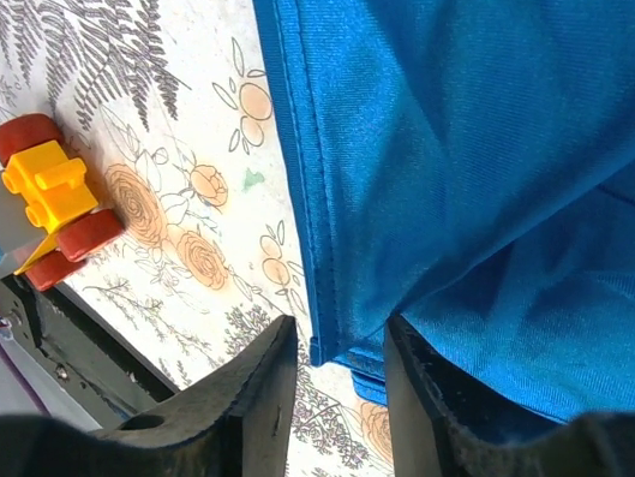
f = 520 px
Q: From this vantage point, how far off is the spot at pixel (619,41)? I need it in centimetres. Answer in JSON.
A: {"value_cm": 8.7}
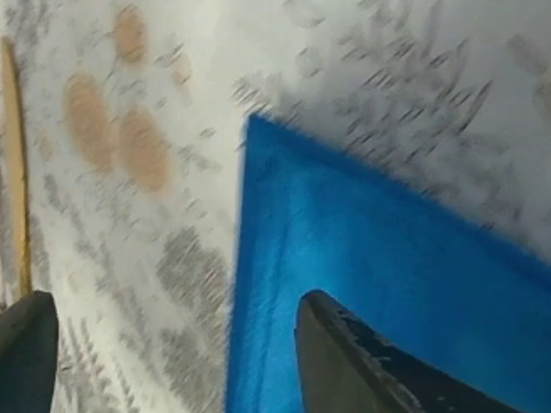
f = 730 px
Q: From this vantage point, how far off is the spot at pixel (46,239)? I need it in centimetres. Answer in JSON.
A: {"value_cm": 34.8}
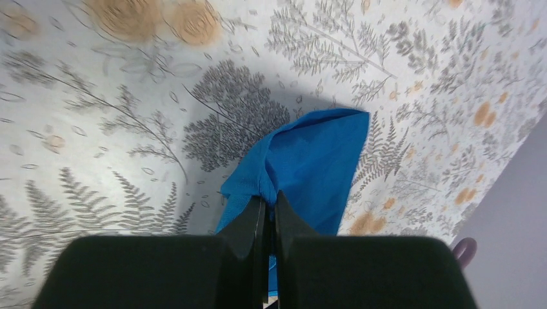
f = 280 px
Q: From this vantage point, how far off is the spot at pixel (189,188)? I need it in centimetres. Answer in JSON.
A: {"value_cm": 23.1}
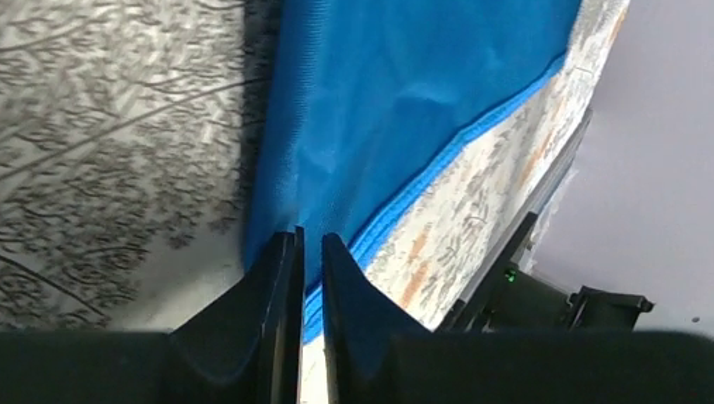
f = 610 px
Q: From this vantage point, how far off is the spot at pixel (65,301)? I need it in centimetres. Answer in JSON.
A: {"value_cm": 9.7}
